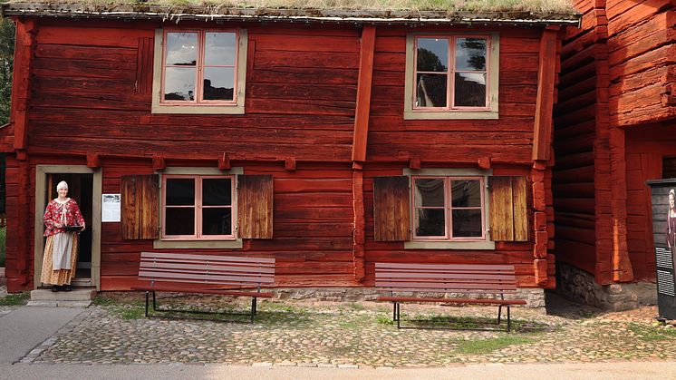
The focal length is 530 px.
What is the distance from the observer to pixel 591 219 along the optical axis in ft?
33.7

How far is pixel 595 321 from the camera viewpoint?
8.98 m

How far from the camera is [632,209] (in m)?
10.1

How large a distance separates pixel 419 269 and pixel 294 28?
4.77 meters

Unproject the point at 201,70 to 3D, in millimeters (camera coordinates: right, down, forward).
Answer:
(-2441, -2141, 9484)

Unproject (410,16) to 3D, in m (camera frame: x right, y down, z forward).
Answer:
(1.25, -2.99, 9.16)

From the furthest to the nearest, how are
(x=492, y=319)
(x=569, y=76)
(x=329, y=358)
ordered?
(x=569, y=76) → (x=492, y=319) → (x=329, y=358)

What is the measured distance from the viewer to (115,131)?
30.5 ft

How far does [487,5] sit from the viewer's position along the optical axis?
31.1 feet

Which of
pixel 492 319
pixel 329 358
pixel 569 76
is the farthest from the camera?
pixel 569 76

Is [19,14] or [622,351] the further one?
[19,14]

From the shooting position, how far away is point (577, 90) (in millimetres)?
10883

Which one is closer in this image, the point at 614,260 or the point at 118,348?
the point at 118,348

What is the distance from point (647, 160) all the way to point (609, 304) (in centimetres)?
282

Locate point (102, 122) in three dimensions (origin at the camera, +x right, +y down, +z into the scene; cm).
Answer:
(-413, -118, 930)

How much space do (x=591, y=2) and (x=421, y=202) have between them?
5300mm

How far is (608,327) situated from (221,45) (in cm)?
806

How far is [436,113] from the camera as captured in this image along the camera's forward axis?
377 inches

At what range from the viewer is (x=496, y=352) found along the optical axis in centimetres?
677

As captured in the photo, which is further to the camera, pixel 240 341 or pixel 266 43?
pixel 266 43

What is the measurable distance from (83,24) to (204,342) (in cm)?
610

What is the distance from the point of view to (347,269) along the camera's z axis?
378 inches

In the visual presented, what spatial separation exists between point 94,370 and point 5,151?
17.6 feet
